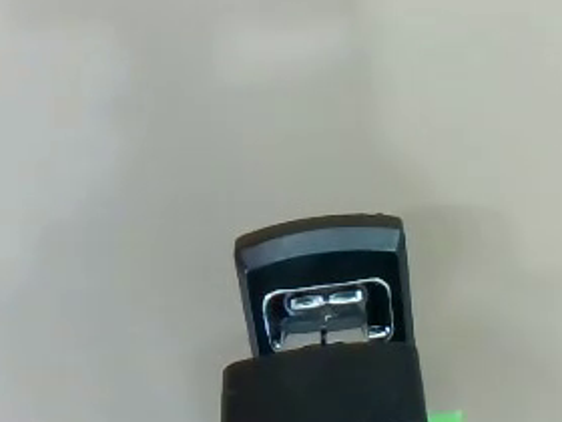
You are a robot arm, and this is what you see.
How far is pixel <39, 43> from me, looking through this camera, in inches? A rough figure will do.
About 6 in.
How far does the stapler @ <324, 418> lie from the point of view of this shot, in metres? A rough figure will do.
Approximately 0.09 m.
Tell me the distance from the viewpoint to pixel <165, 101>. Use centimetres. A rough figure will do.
Approximately 17 cm.
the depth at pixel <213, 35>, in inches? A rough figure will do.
Looks like 6 in.
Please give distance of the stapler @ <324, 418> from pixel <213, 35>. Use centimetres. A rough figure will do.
10 cm or so.
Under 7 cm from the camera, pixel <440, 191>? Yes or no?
No
